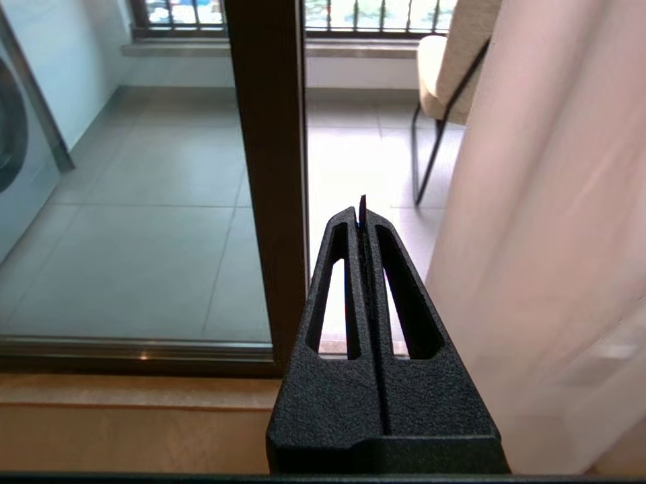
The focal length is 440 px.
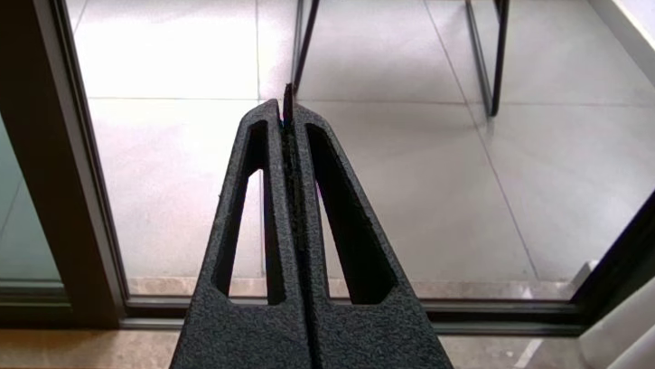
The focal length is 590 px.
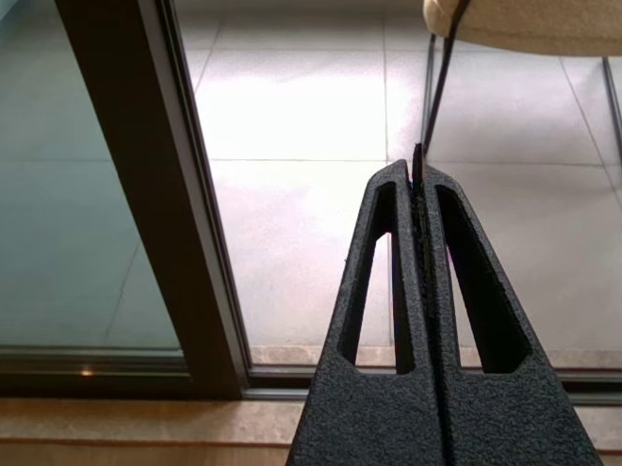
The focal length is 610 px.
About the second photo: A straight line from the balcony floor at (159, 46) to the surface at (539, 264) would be 1.237 meters long.
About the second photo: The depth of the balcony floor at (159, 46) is 1.805 meters.
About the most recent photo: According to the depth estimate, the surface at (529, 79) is 1.936 meters from the camera.
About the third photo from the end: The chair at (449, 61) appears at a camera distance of 1.326 meters.
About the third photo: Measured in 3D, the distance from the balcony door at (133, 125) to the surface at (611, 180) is 1.331 meters.
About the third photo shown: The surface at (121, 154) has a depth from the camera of 0.768 meters.
